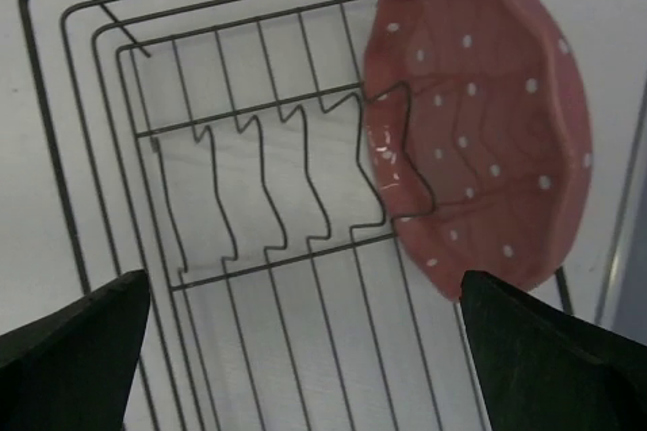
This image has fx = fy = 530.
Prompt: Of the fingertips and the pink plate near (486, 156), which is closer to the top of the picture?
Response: The pink plate near (486, 156) is closer to the top edge than the fingertips.

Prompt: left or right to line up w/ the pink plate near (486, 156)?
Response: Right, as far as I can tell.

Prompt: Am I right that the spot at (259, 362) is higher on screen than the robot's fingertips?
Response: No.

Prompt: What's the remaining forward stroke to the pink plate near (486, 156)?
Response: It's 12 cm.

